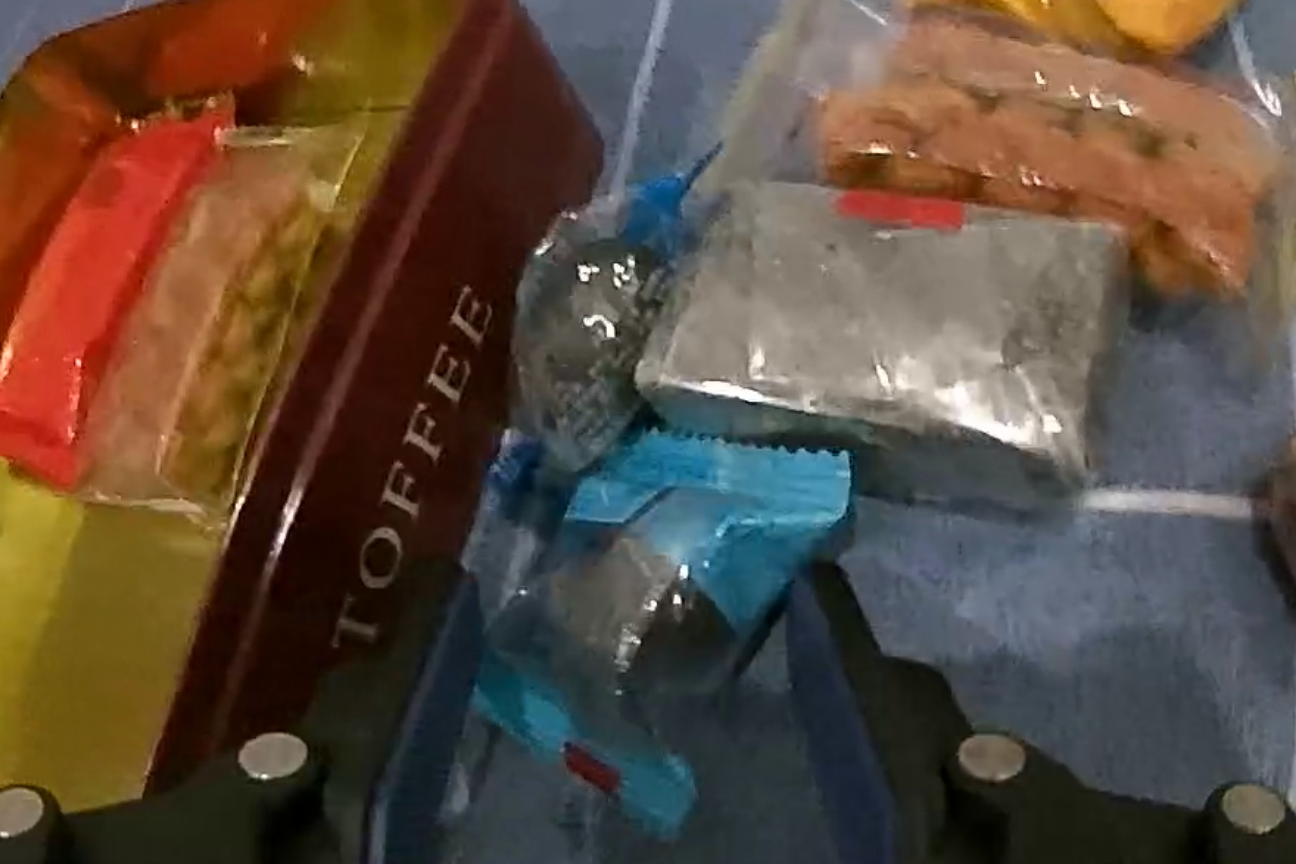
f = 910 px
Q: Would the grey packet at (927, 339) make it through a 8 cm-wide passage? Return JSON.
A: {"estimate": true}
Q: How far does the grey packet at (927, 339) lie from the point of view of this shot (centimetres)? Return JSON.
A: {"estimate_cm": 11.2}
